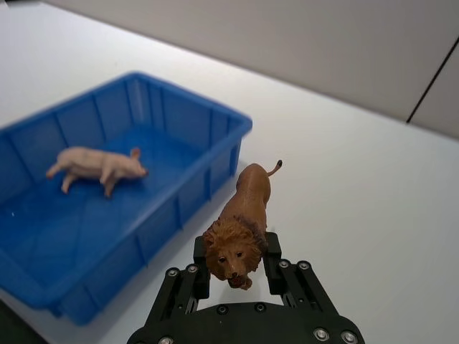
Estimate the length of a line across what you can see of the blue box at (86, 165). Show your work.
Real span ≈ 18.0 cm
Edges: (34, 115), (166, 243)
Span in pixels = √((166 − 34)² + (243 − 115)²) = 184 px
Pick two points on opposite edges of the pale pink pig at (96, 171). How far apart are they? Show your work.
Real span ≈ 9.7 cm
Edges: (47, 170), (147, 174)
Span in pixels = √((147 − 47)² + (174 − 170)²) = 100 px
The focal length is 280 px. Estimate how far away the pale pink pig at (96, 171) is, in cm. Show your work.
Depth = focal length × real span / span in pixels = 280 × 9.7 / 100 = 27.2 cm
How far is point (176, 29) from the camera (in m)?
0.595
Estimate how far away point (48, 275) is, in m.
0.235
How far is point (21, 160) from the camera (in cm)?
27.6
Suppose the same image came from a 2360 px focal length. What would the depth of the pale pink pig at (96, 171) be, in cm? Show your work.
Depth = focal length × real span / span in pixels = 2360 × 9.7 / 100 = 228.9 cm
